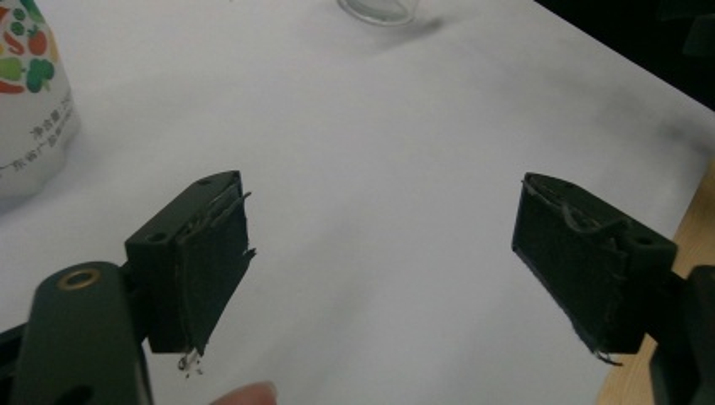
Question: Distance from camera to the surface at (107, 73) minus distance to the surface at (113, 329): what is it? (in mm)
Answer: About 170 millimeters

Question: Which is further off, the surface at (567, 172) or the surface at (376, 259)?
Answer: The surface at (567, 172)

Question: The surface at (434, 368): less than 90 millimeters from camera?
Answer: No

Question: Is it the surface at (496, 260) or the surface at (449, 162) that's farther from the camera?
Answer: The surface at (449, 162)

